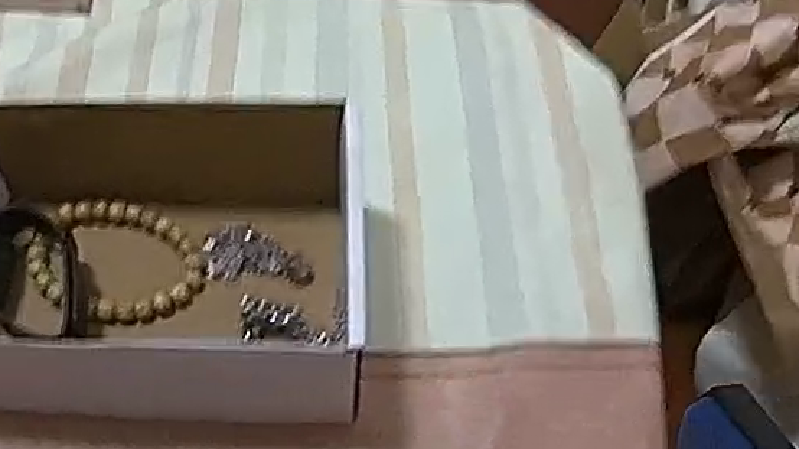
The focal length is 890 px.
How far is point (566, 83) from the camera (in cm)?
46.6
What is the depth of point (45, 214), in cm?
39.7
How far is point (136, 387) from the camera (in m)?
0.33
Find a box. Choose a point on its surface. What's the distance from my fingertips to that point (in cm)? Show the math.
Where the fingertips would meet: pixel (317, 381), depth: about 12.9 cm
Box: pixel (280, 168), depth: about 41.3 cm
Ahead = object depth - fingertip depth = 41.3 - 12.9 = 28.4 cm
Right of the fingertips: about -1.5 cm
Down from the fingertips: about -2.2 cm
Straight-line distance = sqrt(ahead^2 + right^2 + down^2) = sqrt(28.4^2 + (-1.5)^2 + (-2.2)^2) = 28.5 cm
